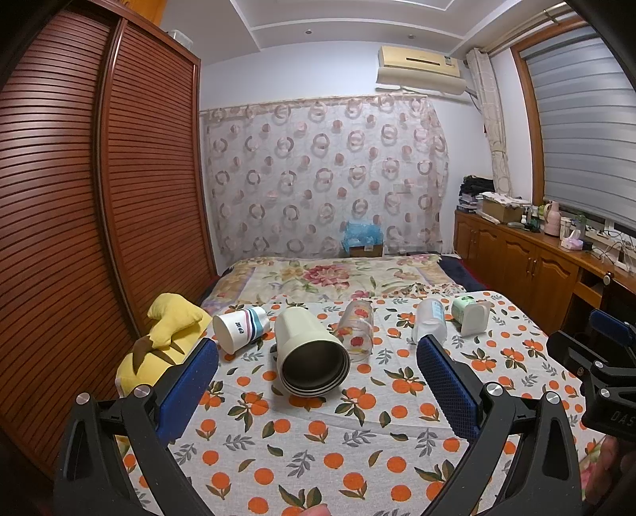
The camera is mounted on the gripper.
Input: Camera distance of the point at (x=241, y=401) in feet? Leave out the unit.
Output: 0.9
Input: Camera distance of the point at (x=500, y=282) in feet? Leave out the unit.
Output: 4.8
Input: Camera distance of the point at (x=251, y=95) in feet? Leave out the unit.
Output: 5.9
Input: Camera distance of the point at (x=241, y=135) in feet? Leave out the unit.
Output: 6.4
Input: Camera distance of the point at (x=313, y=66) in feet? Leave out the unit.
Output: 5.6
